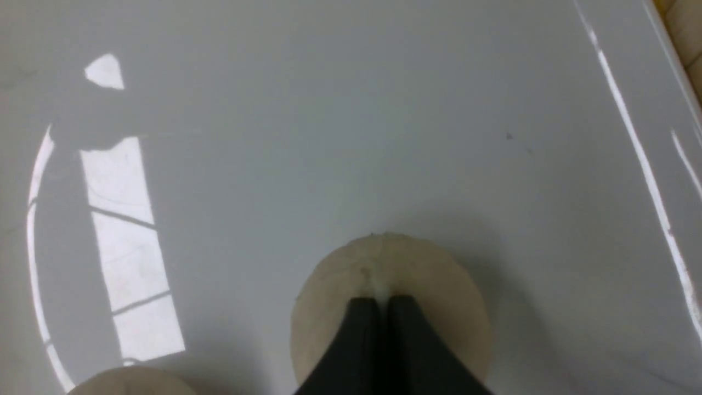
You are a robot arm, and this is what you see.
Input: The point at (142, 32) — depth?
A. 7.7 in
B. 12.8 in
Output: A
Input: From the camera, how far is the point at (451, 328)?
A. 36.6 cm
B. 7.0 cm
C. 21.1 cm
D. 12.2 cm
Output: D
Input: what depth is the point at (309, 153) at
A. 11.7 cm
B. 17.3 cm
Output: B
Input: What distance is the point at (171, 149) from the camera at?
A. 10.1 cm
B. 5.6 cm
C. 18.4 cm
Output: C
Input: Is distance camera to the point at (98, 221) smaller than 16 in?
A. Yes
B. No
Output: A
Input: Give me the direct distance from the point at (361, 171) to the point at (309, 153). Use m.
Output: 0.020 m
